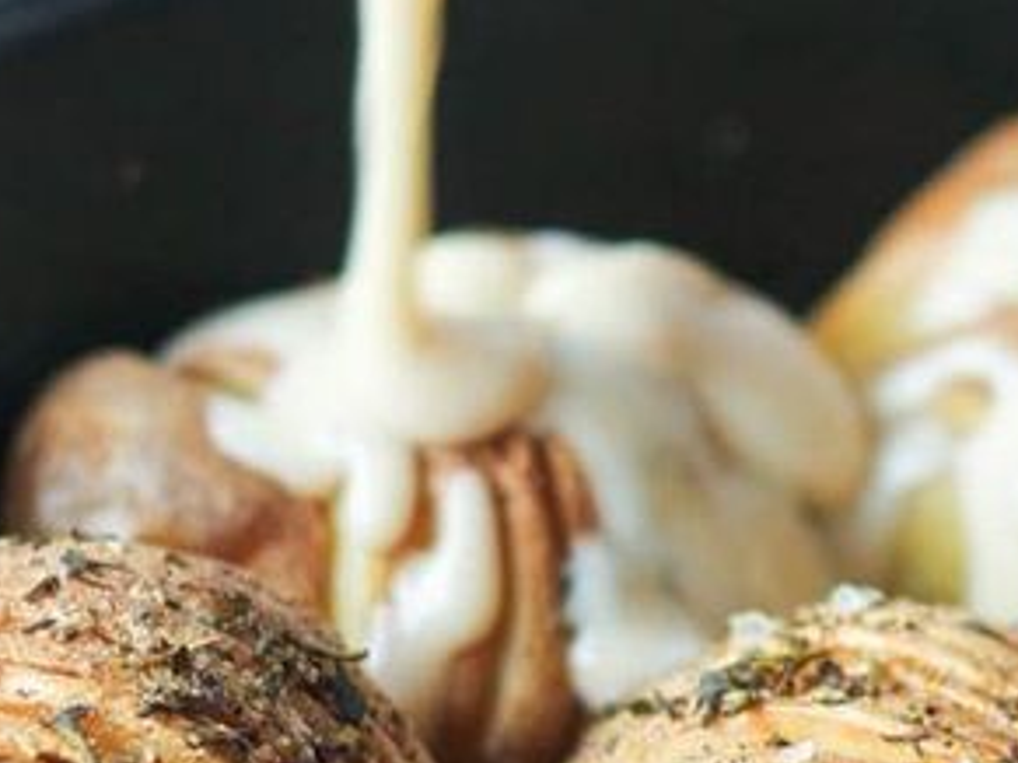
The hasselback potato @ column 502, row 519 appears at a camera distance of 45.1 centimeters.
